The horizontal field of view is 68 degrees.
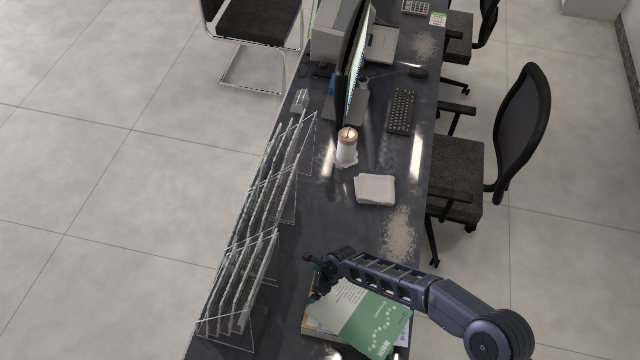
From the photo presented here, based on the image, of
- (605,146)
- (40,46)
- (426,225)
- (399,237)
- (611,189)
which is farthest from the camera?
(40,46)

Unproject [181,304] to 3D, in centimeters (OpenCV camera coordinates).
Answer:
(-69.5, 62.5, 238.3)

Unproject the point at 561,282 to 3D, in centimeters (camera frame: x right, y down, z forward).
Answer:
(128.9, 54.7, 253.4)

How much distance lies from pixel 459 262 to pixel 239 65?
206.6 cm

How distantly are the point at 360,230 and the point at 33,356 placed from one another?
5.456 ft

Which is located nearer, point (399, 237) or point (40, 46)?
point (399, 237)

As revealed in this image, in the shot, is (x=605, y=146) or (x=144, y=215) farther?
(x=605, y=146)

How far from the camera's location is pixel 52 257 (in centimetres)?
250.9

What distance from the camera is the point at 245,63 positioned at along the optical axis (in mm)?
3490

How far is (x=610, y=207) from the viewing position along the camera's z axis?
9.317 feet

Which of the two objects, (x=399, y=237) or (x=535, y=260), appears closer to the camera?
(x=399, y=237)

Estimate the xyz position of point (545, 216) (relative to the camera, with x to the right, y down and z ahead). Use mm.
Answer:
(1322, 214, 2783)

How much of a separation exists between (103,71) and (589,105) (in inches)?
136.17

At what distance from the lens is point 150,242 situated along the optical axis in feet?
8.476

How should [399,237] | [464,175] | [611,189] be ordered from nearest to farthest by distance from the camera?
[399,237]
[464,175]
[611,189]

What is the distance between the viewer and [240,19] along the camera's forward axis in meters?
3.024

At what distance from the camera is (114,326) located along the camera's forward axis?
2.304 meters

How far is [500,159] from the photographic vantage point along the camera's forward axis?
2.281 m

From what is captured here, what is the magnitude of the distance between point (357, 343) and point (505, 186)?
3.109 feet

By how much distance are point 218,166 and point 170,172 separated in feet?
0.941

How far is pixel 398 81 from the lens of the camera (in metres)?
2.312

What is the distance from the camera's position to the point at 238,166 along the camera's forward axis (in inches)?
114.87

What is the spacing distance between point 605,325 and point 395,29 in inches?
72.88
